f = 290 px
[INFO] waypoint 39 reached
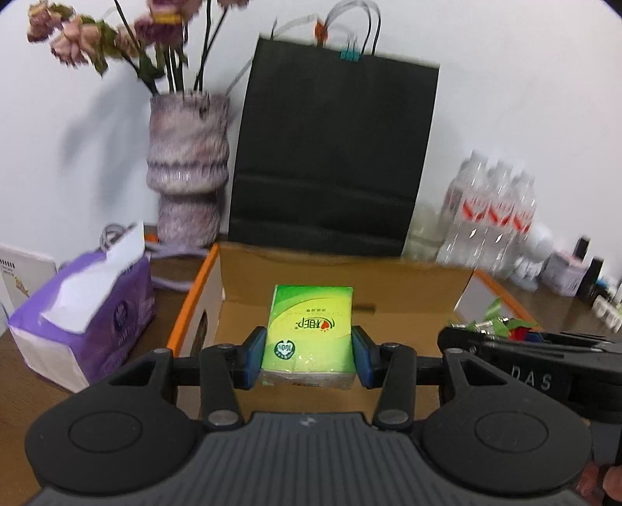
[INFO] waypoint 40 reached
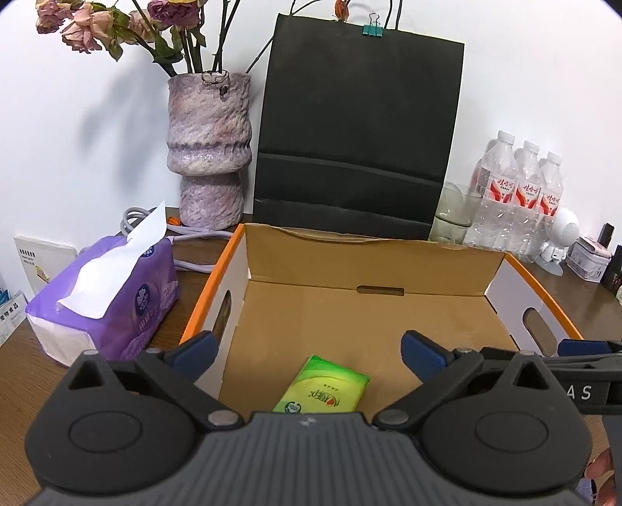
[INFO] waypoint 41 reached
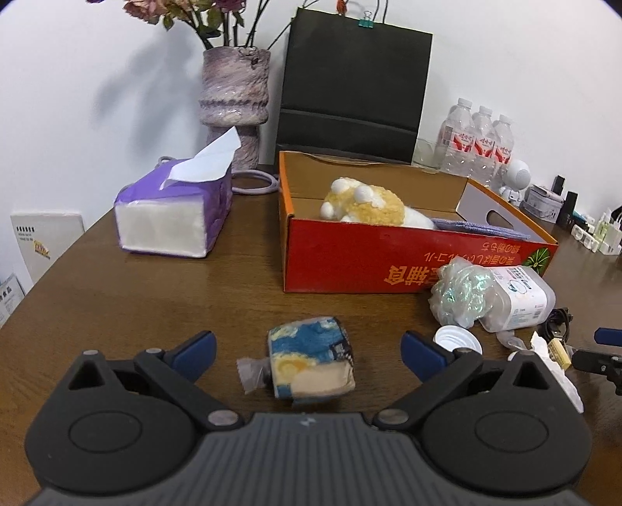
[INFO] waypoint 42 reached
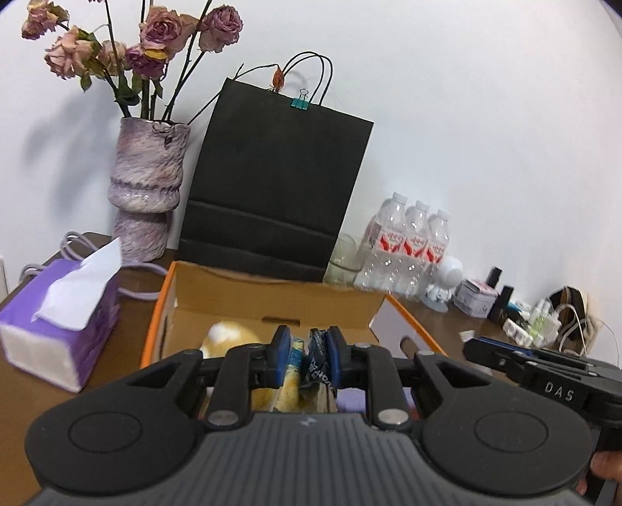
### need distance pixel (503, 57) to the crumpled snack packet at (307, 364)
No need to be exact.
A straight line from pixel (503, 57) to the crumpled snack packet at (307, 364) would be 34 inches long.

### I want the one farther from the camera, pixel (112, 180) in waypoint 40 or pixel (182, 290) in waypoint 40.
Of pixel (112, 180) in waypoint 40 and pixel (182, 290) in waypoint 40, the one sitting further away is pixel (112, 180) in waypoint 40.

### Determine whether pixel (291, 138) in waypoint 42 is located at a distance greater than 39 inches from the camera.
No.

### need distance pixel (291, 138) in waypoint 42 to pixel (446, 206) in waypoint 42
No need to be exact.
The direct distance between pixel (291, 138) in waypoint 42 and pixel (446, 206) in waypoint 42 works out to 17 inches.

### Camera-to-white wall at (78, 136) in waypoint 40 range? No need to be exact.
From the lens, the white wall at (78, 136) in waypoint 40 is about 18 inches away.

